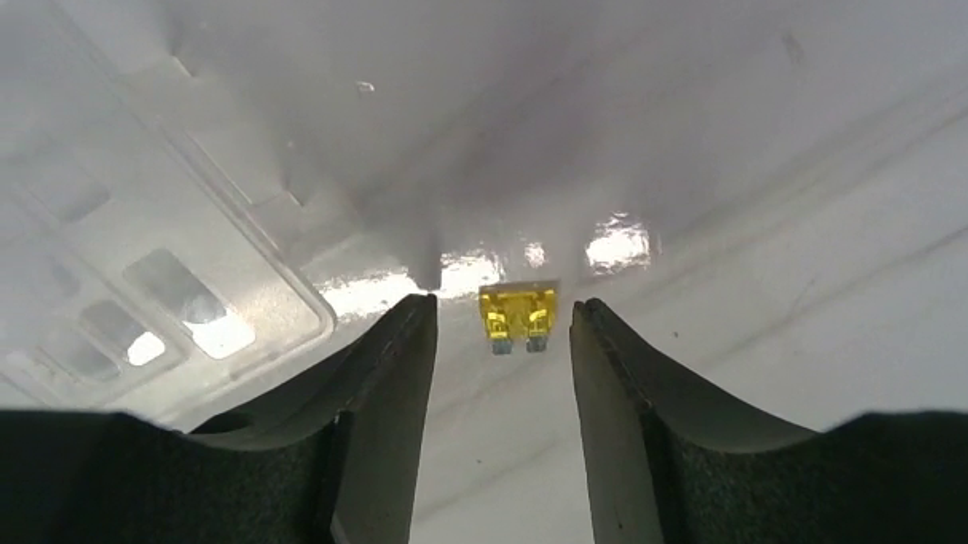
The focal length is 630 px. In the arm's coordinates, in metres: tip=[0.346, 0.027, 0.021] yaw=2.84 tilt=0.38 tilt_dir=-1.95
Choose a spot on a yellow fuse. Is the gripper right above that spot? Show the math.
Yellow fuse: at (519, 310)
Where the gripper would land: (491, 287)
Error right in the image ≈ 0.007 m
Error up in the image ≈ -0.005 m
Image right, in the arm's axes = (cos(yaw), sin(yaw)) = (cos(2.84), sin(2.84)) = (-0.955, 0.297)
Image up, in the arm's axes = (-sin(yaw), cos(yaw)) = (-0.297, -0.955)
Move = error right × image right + error up × image up = 0.007 × (-0.955, 0.297) + (-0.005) × (-0.297, -0.955) = (-0.005, 0.007) m
Target = tip + move = (0.346, 0.027) + (-0.005, 0.007) = (0.341, 0.034) m
Distance to move = √((-0.005)² + 0.007²) = 0.009 m
Lined up (within 0.02 m)? 0.009 < 0.02, so yes
